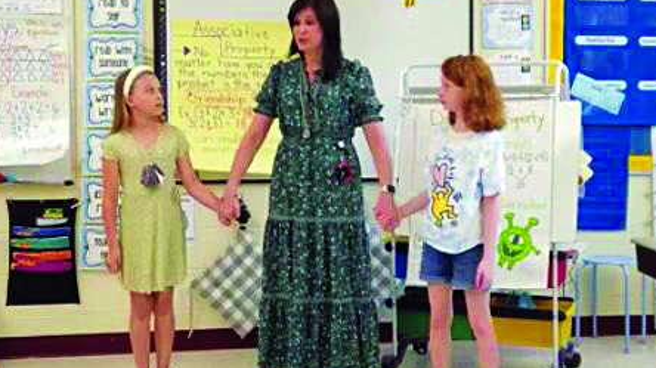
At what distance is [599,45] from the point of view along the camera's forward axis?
490 centimetres

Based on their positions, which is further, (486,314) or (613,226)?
(613,226)

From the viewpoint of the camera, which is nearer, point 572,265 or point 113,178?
point 113,178

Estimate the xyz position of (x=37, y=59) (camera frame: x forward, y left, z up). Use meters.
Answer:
(4.54, 1.34, 0.57)

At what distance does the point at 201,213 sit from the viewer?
15.6 feet

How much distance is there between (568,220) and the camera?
3952 mm

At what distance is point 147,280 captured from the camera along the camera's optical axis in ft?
12.0

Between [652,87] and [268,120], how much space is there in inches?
87.6

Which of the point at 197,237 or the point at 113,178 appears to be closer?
the point at 113,178

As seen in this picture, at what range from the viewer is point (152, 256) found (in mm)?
3681

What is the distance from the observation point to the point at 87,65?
459 centimetres

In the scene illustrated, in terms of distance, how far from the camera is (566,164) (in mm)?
4017

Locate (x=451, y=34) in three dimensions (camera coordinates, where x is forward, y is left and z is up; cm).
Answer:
(480, -60, 72)

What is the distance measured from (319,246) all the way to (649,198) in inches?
84.6

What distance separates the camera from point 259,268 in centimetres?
475

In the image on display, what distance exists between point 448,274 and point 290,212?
62 centimetres

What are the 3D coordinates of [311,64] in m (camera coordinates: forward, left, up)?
(3.59, 0.06, 0.43)

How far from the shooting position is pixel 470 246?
11.2ft

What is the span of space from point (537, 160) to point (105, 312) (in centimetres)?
215

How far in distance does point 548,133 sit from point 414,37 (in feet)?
3.46

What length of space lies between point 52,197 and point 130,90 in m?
1.19
